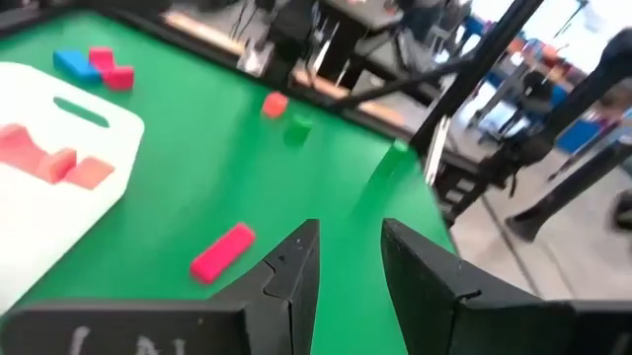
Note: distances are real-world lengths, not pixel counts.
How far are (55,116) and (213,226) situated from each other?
0.620ft

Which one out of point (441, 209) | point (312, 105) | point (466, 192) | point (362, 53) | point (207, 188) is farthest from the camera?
point (362, 53)

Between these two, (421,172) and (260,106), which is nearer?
(260,106)

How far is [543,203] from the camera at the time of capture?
95.16 inches

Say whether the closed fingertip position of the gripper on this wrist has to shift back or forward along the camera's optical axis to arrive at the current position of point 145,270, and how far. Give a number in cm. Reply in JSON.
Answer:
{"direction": "forward", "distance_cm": 18.5}

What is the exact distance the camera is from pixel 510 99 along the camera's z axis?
363.9cm

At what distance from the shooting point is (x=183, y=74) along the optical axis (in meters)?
0.562

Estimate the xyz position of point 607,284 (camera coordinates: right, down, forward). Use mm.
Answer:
(2353, 846, 2580)

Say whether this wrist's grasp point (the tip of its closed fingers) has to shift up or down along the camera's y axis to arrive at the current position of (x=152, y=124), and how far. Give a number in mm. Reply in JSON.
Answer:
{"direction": "up", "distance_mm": 96}

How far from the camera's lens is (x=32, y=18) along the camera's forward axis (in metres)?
0.466

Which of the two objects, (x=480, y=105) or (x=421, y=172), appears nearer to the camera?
(x=421, y=172)

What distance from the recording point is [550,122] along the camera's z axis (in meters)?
0.729

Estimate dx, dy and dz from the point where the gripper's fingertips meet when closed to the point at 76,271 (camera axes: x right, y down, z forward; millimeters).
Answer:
(-215, 58, 159)

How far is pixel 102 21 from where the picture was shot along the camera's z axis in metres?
0.566

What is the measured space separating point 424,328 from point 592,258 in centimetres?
372.0

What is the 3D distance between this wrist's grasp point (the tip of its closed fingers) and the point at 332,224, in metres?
0.345

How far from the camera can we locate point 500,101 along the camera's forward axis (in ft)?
12.197

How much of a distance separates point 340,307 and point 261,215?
146mm

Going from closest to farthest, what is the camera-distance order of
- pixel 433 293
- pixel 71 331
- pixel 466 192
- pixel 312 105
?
pixel 71 331
pixel 433 293
pixel 312 105
pixel 466 192

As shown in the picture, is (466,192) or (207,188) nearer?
(207,188)

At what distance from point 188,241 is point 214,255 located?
3.9 centimetres

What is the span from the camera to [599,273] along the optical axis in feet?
8.746

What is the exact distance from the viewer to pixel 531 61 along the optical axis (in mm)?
3561

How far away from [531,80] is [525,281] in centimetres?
232.0

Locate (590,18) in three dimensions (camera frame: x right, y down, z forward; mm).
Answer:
(3224, -1933, 3770)

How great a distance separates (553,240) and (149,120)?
10.785ft

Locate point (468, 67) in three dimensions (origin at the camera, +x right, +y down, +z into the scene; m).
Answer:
(0.299, -0.226, 0.634)
